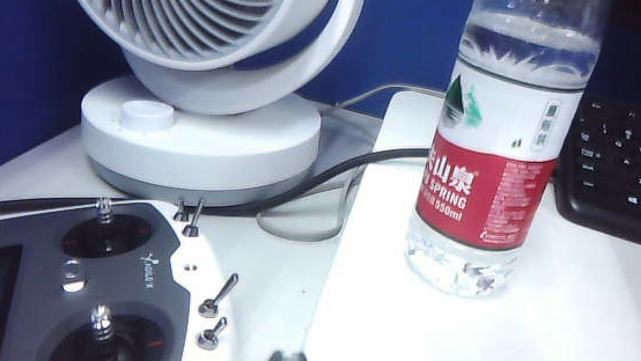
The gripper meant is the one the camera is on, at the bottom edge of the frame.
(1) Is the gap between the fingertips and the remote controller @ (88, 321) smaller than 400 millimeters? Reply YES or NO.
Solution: YES
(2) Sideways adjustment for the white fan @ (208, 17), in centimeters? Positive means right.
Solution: -8
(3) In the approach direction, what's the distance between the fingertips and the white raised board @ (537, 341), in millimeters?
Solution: 127
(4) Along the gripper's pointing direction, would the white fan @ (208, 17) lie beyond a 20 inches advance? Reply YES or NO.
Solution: NO
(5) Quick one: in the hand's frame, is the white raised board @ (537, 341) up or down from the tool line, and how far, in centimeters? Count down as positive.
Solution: 14
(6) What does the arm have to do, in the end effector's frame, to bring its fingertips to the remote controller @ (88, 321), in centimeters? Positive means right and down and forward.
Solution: [-10, 10, 10]
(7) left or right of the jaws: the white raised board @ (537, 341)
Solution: right
